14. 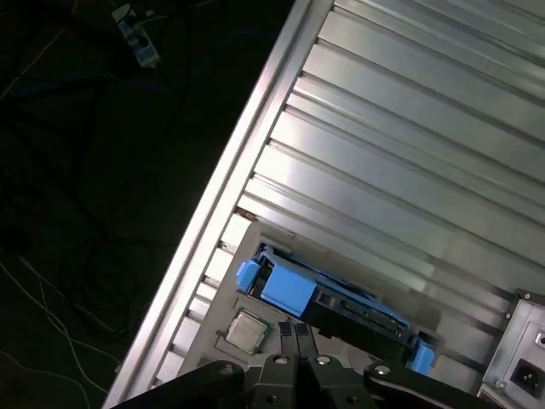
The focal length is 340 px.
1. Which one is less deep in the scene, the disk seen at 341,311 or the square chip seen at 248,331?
disk
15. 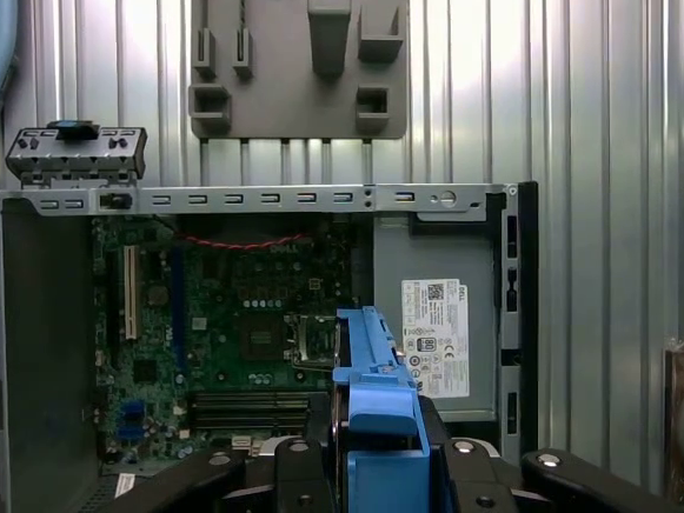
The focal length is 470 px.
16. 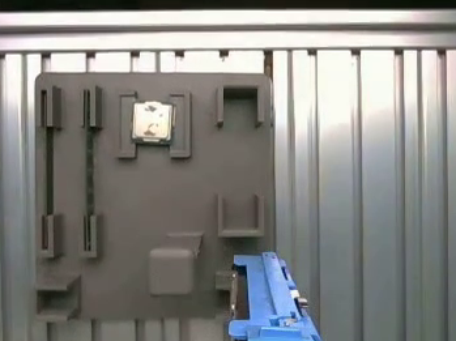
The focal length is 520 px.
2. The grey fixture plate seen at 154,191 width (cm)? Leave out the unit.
20.6
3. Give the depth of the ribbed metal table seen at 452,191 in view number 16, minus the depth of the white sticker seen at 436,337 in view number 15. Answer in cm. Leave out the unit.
16.9
